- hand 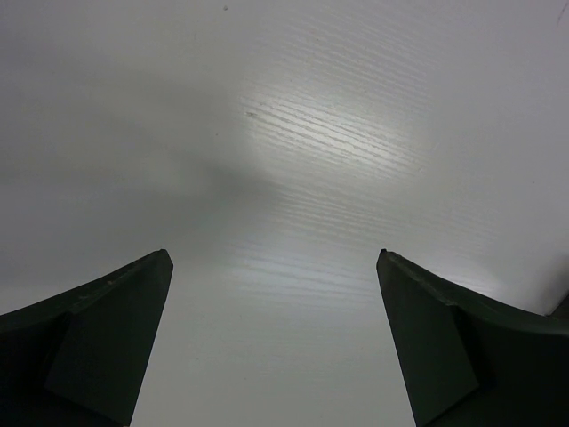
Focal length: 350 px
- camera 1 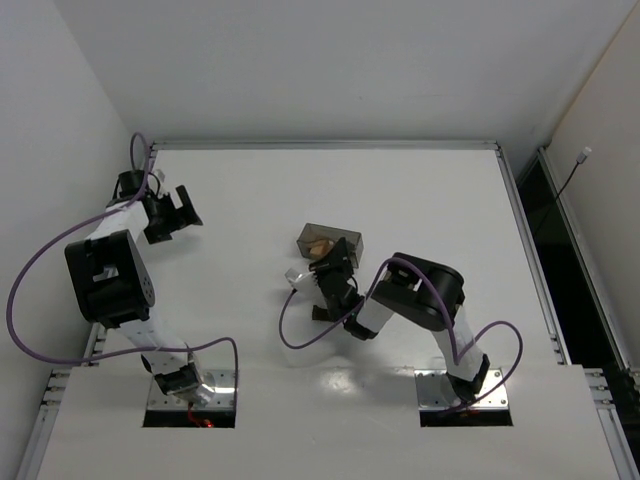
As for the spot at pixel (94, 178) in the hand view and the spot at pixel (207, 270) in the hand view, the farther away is the spot at pixel (207, 270) in the hand view.
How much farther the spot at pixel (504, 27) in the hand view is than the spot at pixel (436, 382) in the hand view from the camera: 12 centimeters.
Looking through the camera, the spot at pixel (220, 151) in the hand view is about 19 centimeters away.
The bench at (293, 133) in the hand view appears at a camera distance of 19 centimeters.
